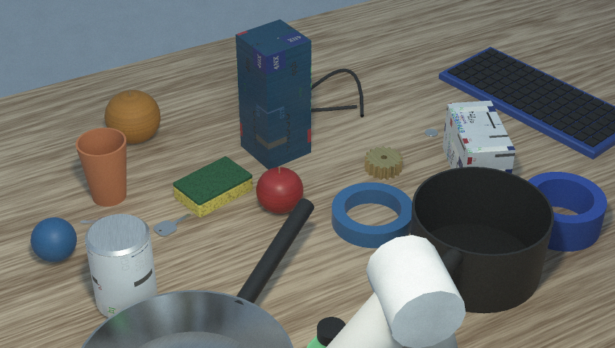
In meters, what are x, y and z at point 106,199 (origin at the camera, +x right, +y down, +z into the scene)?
(-0.273, 0.034, 1.304)

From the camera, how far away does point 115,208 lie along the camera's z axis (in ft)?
4.303

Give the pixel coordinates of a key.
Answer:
(168, 226)

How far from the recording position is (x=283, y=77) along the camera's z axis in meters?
1.303

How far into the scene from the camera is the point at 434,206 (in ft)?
4.081

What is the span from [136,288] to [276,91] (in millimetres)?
350

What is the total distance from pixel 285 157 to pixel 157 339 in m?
0.375

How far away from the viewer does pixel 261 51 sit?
1276 mm

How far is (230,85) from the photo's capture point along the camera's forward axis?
1564mm

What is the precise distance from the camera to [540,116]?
57.58 inches

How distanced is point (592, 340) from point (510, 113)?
46.6 centimetres

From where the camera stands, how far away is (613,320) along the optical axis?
3.759 ft

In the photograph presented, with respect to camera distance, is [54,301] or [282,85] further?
[282,85]

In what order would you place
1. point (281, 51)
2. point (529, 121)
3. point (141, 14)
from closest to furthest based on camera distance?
point (281, 51) < point (529, 121) < point (141, 14)

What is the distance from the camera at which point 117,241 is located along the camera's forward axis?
3.577 feet

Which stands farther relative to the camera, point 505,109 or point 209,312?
point 505,109

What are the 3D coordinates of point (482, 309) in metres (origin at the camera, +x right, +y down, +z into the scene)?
(0.209, 0.162, 1.150)

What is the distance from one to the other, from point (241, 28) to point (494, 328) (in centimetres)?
199.2
